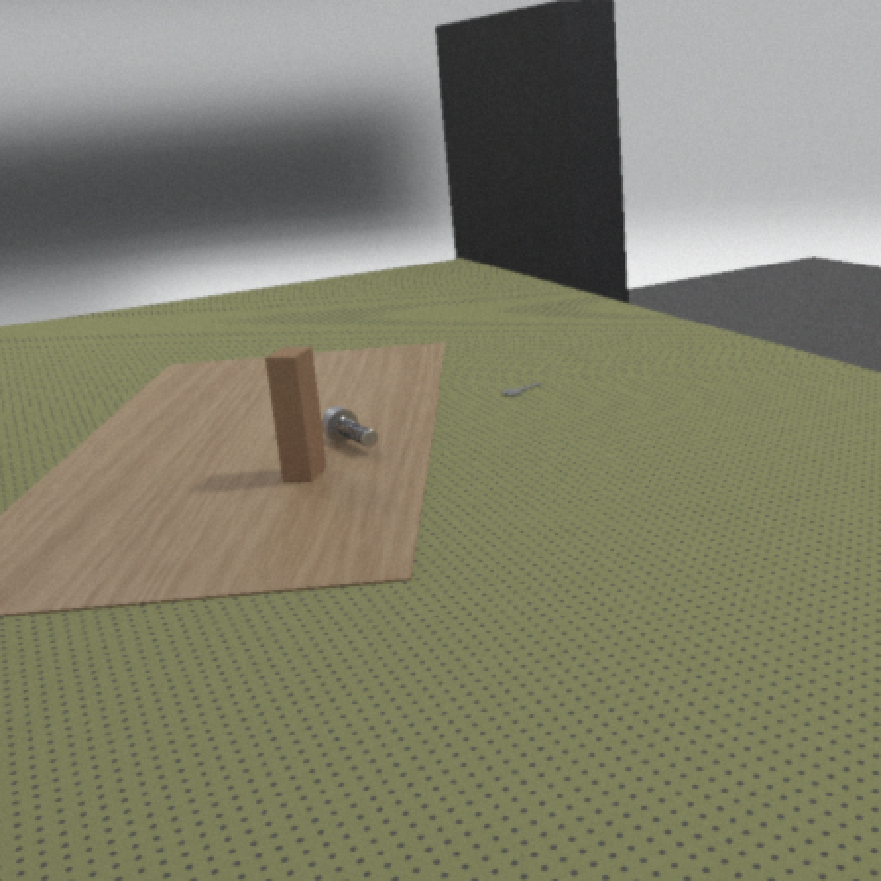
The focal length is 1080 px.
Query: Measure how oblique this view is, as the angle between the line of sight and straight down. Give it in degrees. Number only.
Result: 72
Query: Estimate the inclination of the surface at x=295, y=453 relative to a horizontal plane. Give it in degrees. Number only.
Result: 90
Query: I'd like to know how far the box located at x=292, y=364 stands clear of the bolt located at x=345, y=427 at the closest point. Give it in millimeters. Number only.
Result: 34
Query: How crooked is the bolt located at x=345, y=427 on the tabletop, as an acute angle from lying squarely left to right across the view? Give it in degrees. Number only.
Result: 59
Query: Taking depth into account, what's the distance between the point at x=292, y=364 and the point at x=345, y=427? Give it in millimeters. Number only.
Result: 116
